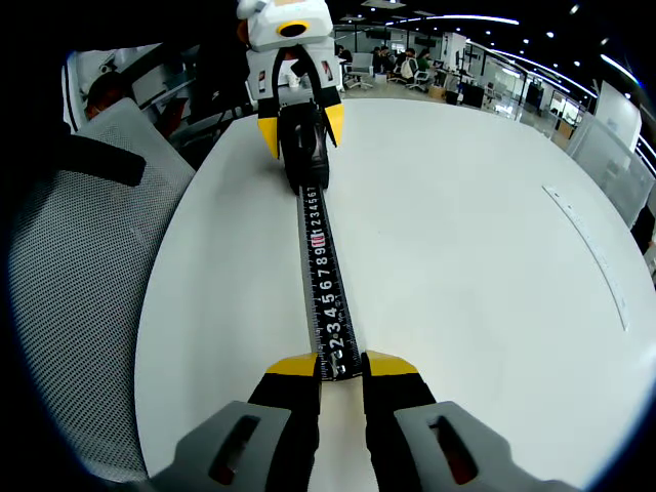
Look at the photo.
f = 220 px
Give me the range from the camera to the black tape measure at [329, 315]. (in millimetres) ~132 millimetres
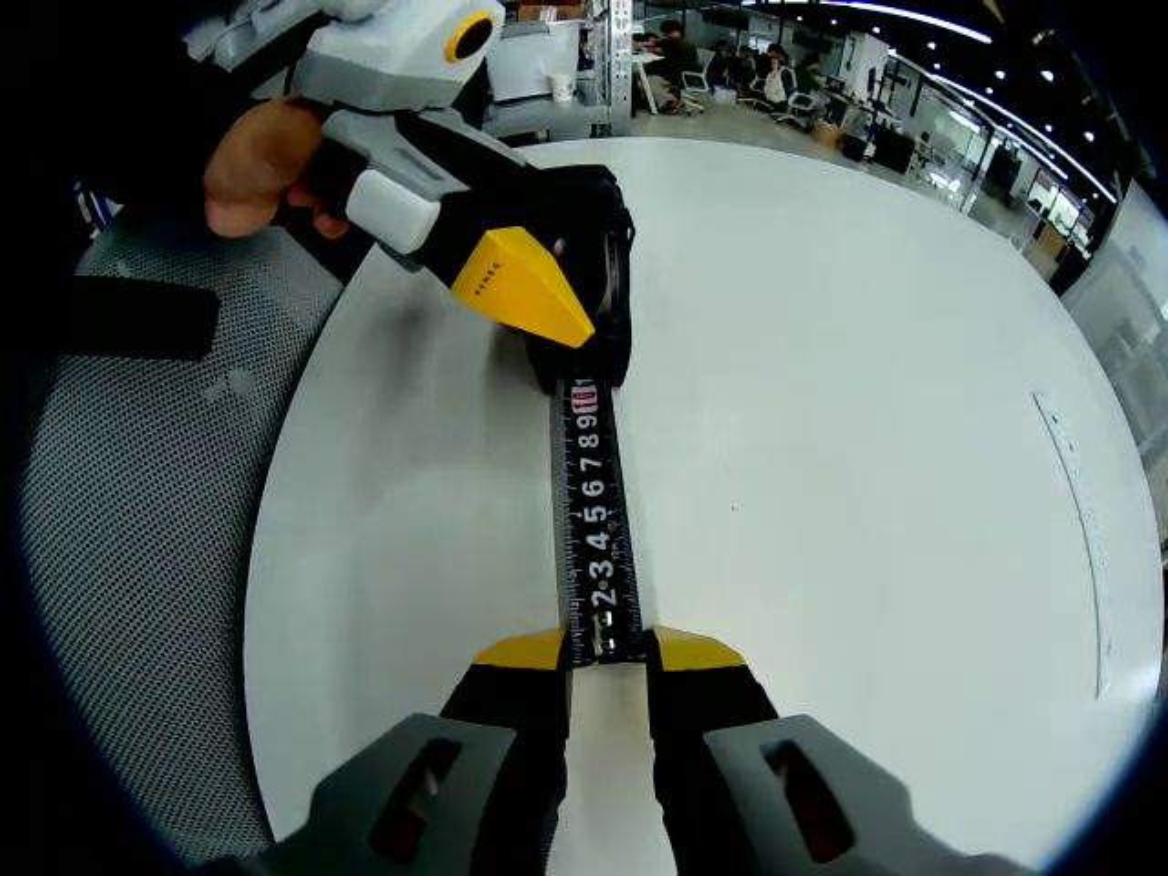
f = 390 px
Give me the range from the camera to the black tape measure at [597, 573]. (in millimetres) ~123 millimetres
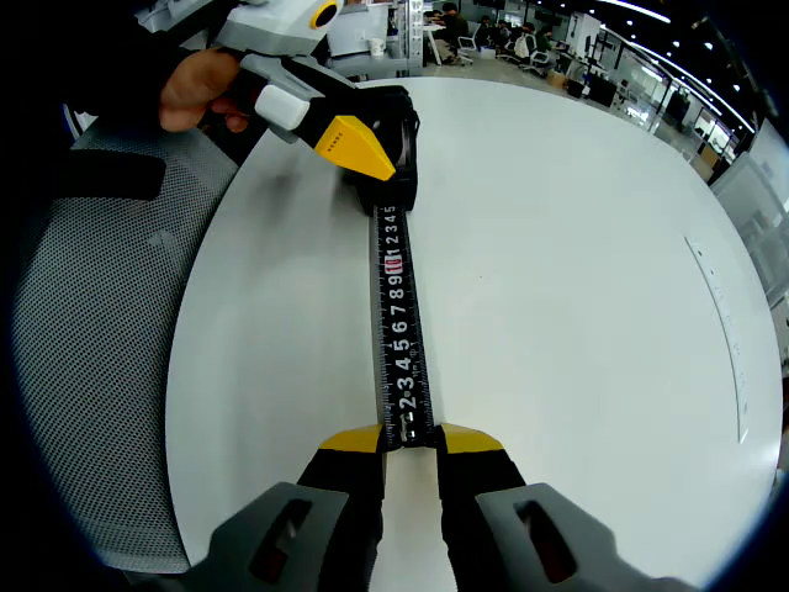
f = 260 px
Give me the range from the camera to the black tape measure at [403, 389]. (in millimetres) ~122 millimetres
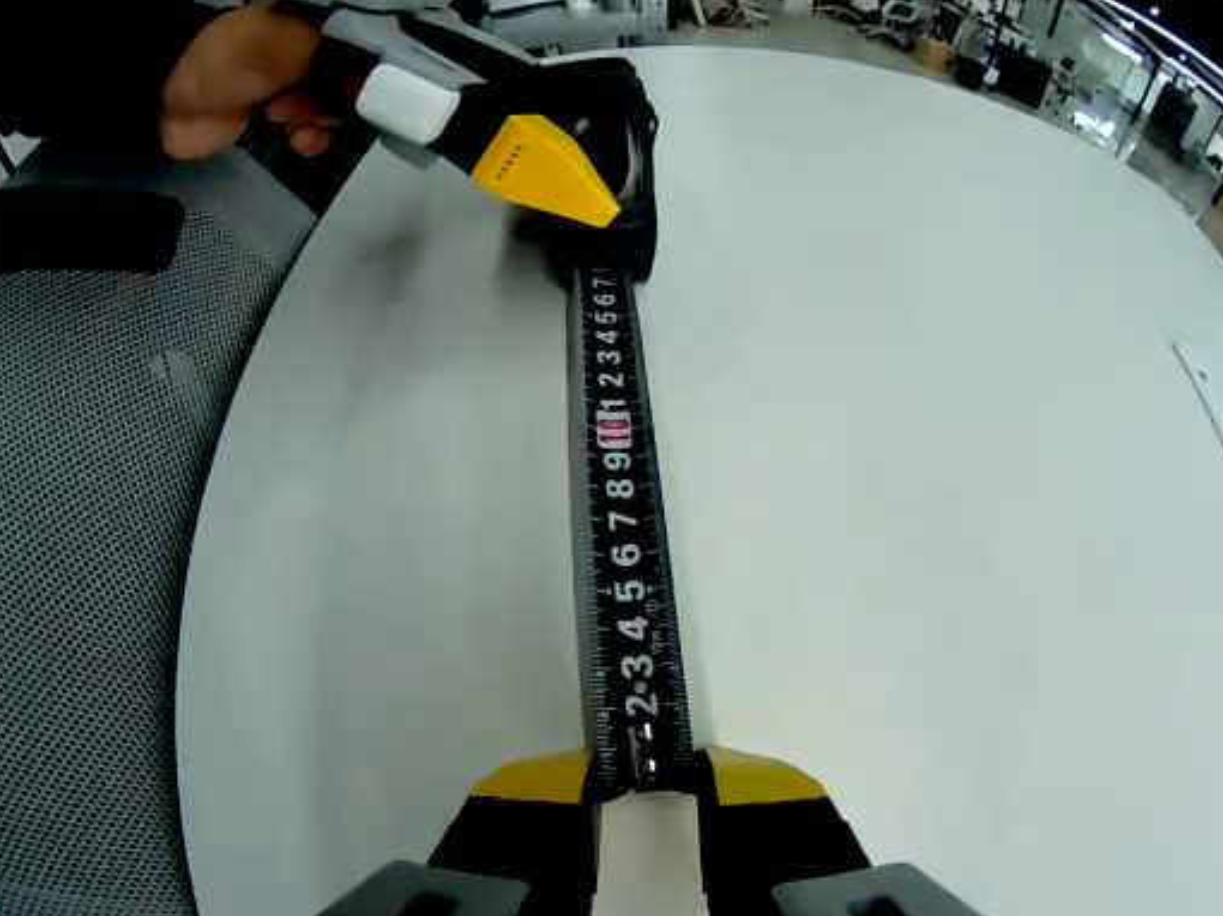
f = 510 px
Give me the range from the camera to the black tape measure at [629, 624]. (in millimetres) ~127 millimetres
